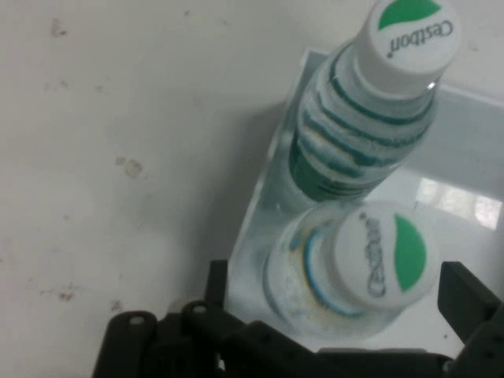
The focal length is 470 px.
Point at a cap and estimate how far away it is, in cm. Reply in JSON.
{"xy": [408, 41], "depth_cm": 15.6}
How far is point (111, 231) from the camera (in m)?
0.33
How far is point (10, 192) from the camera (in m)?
0.34
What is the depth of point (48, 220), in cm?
33.4
